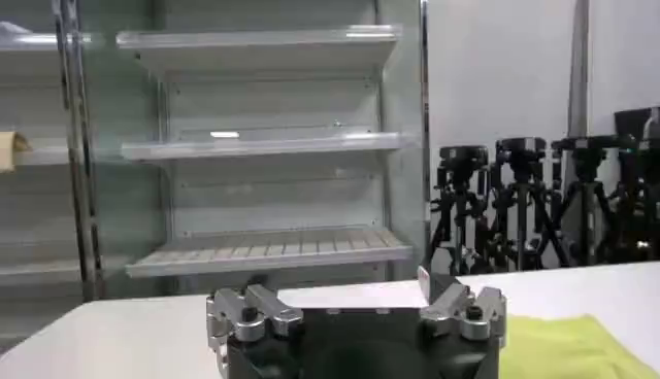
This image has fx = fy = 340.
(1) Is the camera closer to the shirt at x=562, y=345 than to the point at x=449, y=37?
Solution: yes
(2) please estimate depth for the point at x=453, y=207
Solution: 1.293 m
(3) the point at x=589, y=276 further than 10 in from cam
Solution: yes
